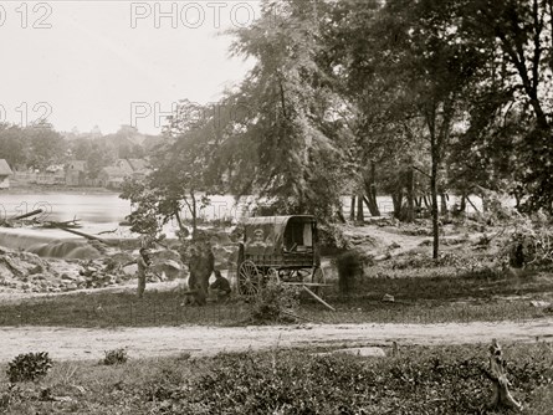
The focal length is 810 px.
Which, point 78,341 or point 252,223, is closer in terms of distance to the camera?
point 78,341

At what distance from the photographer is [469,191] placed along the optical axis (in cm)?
3316

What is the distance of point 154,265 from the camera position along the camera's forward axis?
4142cm

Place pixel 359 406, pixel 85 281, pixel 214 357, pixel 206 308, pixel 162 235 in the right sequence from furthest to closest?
1. pixel 162 235
2. pixel 85 281
3. pixel 206 308
4. pixel 214 357
5. pixel 359 406

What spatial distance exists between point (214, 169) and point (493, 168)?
13.3m

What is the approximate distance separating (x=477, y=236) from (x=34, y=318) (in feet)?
97.0

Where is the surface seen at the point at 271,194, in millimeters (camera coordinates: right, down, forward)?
(-216, -563, 34822)

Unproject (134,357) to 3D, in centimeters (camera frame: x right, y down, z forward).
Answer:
(-303, 320, 1715)

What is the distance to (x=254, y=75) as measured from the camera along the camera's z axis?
35.6 m

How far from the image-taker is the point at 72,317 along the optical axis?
24418 mm

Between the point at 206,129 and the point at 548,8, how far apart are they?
16.4m

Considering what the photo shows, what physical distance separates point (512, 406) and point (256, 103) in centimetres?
2458

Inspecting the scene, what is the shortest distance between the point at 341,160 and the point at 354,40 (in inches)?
228

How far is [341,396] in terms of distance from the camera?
12.7 meters

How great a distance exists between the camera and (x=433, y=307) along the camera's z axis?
23742mm

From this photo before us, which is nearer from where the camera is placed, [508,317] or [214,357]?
[214,357]

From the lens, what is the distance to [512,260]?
32.1 m

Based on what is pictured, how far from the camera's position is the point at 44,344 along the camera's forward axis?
19.4 meters

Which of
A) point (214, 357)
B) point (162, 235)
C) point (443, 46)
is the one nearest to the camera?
point (214, 357)

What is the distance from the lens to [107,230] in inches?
2532

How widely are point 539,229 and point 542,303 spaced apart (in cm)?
975

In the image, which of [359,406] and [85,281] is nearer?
[359,406]

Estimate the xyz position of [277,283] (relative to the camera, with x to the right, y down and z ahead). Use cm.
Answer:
(3, 206, 2178)
